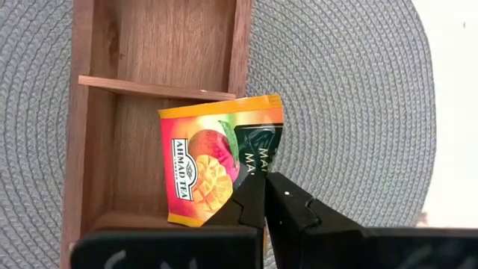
If the hand sits mid-frame, which side of it, left or right, has less room to spare because of the tray at (90, 149)? left
If this photo were printed and then turned round through a full circle, which side would the tray at (90, 149) be on, right or left? left
